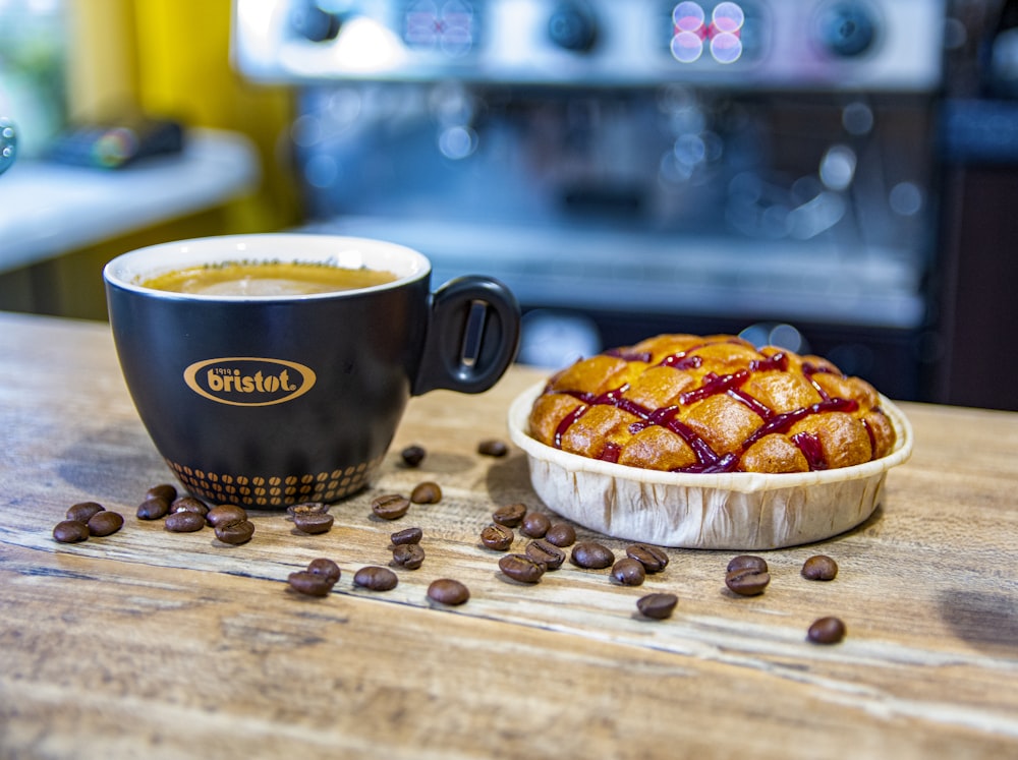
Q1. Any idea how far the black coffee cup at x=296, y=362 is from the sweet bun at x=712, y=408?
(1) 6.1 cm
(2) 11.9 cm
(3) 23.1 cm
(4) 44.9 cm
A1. 2

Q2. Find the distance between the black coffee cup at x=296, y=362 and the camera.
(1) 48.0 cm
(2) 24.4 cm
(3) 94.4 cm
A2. 1

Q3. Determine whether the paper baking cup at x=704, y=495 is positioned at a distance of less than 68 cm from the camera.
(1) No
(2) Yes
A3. 2

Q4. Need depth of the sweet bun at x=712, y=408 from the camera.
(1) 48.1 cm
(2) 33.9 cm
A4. 1

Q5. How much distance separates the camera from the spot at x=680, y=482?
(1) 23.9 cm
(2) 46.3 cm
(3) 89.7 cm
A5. 2

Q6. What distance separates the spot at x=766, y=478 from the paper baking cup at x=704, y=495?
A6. 1.8 cm

